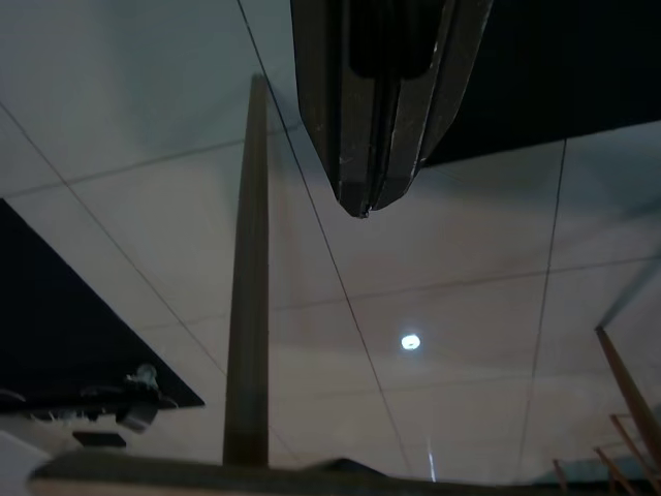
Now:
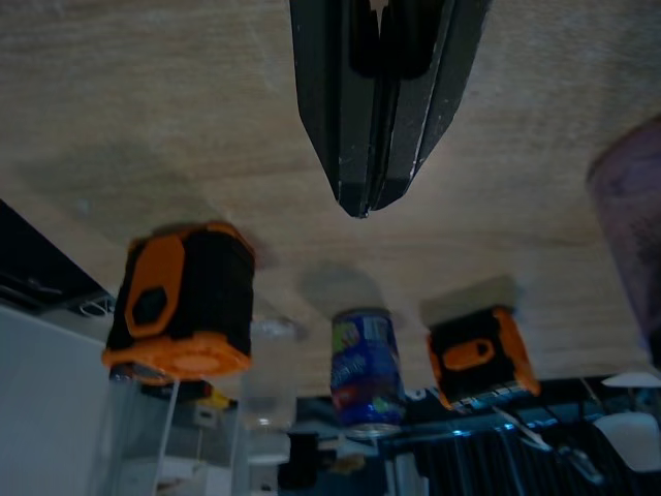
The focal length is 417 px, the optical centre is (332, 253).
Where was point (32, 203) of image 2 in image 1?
out of view
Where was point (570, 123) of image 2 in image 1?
out of view
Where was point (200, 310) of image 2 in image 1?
out of view
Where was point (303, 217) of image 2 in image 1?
out of view
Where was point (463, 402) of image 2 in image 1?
out of view
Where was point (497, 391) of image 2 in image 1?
out of view
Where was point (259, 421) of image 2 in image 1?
out of view
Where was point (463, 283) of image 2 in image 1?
out of view
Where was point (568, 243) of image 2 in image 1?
out of view
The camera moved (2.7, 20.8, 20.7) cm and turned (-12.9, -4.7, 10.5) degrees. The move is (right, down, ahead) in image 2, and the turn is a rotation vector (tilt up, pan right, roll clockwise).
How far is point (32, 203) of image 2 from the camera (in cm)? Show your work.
In image 1: out of view, so can't triangulate
Depth ≈ 23.6 cm
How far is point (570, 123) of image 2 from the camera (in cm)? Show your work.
In image 1: out of view, so can't triangulate
Depth ≈ 20.9 cm
